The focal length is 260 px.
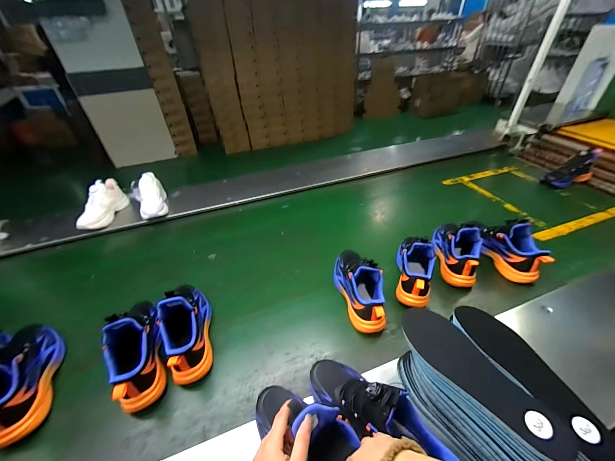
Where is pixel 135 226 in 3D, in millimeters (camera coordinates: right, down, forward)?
(-682, -14, 1035)

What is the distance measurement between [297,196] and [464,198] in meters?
0.73

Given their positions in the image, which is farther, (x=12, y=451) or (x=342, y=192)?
(x=342, y=192)

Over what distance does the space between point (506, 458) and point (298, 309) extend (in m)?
0.47

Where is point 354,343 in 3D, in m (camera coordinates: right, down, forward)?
(0.114, 0.276, 0.638)

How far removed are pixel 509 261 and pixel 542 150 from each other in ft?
3.73

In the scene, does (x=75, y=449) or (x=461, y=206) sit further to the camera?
(x=461, y=206)

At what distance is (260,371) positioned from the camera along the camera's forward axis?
0.58 metres

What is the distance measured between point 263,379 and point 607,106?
2485 mm

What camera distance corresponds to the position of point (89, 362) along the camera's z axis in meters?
0.63

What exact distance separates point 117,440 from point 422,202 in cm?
122.3

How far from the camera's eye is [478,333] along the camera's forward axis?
17.49 inches

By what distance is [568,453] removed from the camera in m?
0.31

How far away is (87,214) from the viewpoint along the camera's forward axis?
100.6 cm

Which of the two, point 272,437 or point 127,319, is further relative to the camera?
point 127,319

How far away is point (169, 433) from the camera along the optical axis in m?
0.50

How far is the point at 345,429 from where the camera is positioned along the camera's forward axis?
0.39 meters

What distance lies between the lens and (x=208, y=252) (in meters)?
0.89

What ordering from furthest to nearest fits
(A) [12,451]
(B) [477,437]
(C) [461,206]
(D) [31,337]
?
(C) [461,206] → (D) [31,337] → (A) [12,451] → (B) [477,437]

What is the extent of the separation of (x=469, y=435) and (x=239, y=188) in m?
1.71

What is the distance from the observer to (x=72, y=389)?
57.7 cm

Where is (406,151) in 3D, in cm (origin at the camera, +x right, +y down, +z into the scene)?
(81.6, -65.0, 215.2)

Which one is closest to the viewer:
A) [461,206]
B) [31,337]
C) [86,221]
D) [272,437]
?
[272,437]
